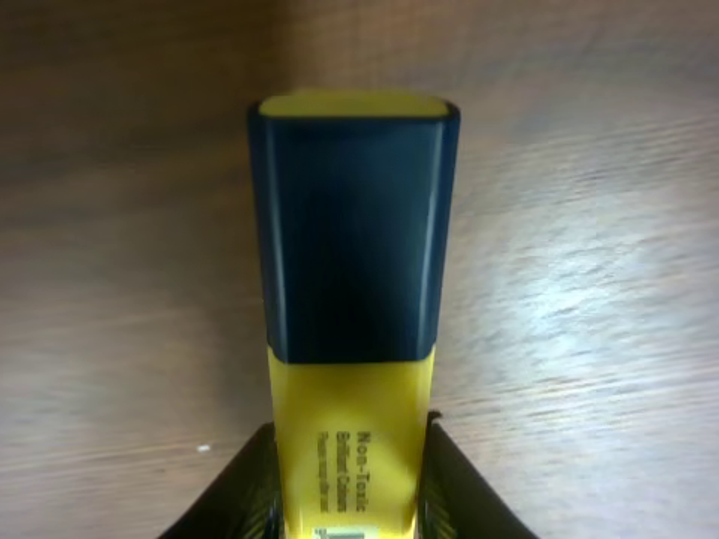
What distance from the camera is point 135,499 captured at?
14.2cm

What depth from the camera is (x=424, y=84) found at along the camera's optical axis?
0.091m

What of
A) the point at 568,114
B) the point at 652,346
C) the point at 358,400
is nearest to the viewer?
the point at 358,400

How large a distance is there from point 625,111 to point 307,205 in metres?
0.071

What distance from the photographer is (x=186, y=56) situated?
8.7cm

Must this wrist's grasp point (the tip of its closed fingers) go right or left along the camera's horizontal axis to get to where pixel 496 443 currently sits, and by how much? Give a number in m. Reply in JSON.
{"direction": "right", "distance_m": 0.040}

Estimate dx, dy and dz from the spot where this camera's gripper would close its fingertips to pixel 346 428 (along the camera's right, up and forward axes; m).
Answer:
(0.000, 0.010, -0.019)

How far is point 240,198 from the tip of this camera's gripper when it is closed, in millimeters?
55

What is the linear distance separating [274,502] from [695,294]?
0.106m

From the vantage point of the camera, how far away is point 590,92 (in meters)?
0.093

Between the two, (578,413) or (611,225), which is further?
(578,413)

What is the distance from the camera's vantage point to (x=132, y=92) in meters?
0.089

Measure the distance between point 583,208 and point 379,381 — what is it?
0.062 m

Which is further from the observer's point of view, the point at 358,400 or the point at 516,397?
the point at 516,397

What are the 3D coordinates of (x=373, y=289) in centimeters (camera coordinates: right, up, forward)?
(0.2, -0.3, 6.7)

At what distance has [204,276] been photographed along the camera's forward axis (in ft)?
0.354

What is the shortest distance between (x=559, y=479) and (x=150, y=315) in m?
0.125

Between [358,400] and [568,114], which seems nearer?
[358,400]

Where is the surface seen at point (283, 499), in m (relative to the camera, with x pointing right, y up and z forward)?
(-0.013, -0.039, 0.083)

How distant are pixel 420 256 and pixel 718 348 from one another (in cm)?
10.4

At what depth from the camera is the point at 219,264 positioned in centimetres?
10.7

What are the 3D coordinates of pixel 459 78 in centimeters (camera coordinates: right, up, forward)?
(1.9, 3.6, 9.1)

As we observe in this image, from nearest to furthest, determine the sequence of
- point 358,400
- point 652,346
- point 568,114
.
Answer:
point 358,400
point 568,114
point 652,346

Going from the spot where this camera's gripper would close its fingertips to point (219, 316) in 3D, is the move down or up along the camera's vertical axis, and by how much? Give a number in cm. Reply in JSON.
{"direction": "up", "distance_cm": 2.4}

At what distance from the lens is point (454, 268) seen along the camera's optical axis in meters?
0.110

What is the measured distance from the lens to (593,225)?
10.6 centimetres

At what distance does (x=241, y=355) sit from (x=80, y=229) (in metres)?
0.046
